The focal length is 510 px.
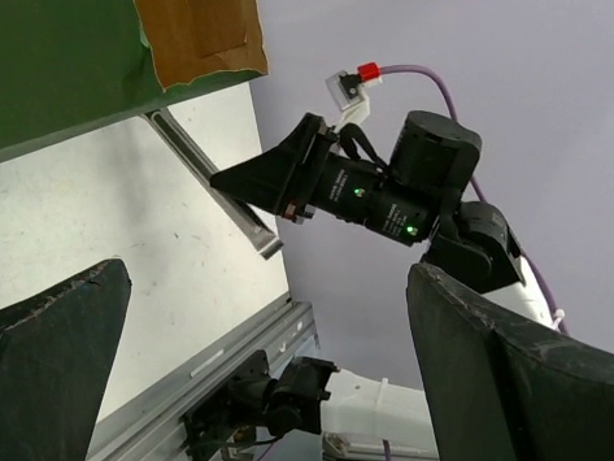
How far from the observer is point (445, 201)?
0.454 m

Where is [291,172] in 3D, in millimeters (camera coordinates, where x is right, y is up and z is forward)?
(-15, 54, 468)

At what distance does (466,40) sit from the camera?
2.497ft

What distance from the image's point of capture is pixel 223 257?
727 mm

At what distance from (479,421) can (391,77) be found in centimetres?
77.9

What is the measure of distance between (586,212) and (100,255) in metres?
0.661

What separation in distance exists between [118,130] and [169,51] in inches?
10.64

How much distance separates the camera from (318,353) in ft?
3.165

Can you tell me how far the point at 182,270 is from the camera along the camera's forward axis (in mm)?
639

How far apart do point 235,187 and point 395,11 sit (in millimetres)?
472

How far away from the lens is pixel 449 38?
0.769 metres

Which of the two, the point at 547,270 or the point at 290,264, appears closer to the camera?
the point at 547,270

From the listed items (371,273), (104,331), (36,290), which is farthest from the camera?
(371,273)

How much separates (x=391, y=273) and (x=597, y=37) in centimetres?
45.8

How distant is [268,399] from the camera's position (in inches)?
25.61

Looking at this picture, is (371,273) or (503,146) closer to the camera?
(503,146)

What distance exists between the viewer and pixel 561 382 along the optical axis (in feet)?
0.224

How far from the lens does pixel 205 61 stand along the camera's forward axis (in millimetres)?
323

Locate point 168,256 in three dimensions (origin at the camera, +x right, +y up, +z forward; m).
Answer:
(-0.170, -0.031, 0.616)

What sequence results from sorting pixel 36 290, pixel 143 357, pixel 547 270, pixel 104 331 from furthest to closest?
pixel 547 270 > pixel 143 357 > pixel 36 290 > pixel 104 331

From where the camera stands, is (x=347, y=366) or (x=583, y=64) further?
(x=347, y=366)

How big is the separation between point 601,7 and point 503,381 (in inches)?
30.52

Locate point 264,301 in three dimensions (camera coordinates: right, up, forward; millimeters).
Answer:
(-69, -114, 817)
